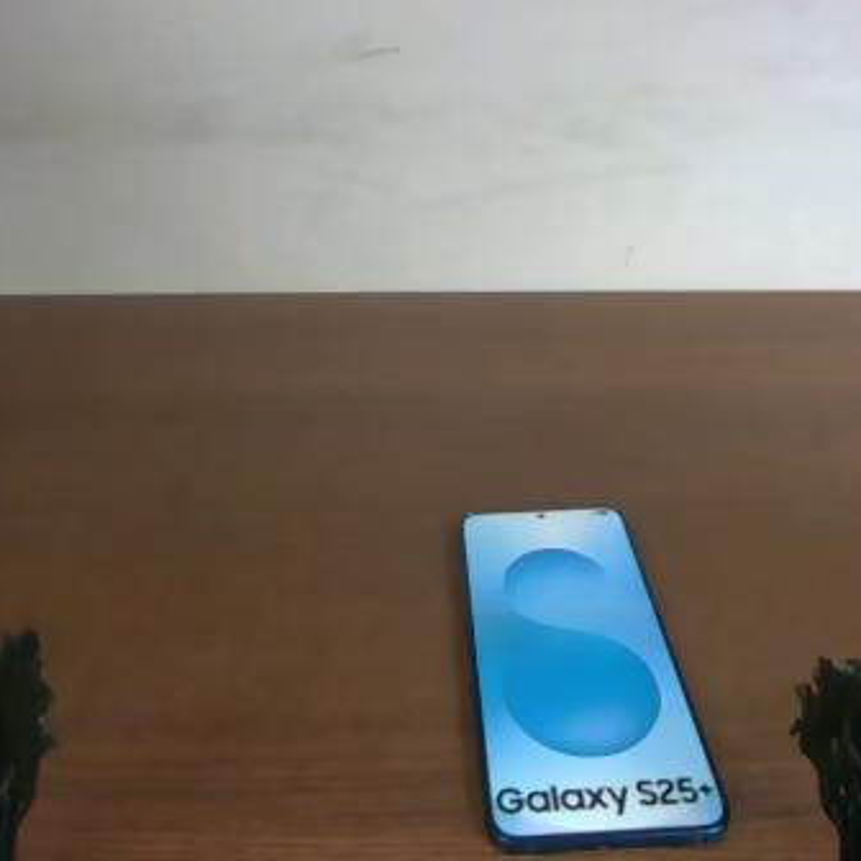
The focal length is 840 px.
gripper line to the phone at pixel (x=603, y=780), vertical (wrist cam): 158 mm down
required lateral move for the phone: right
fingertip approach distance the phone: 118 mm
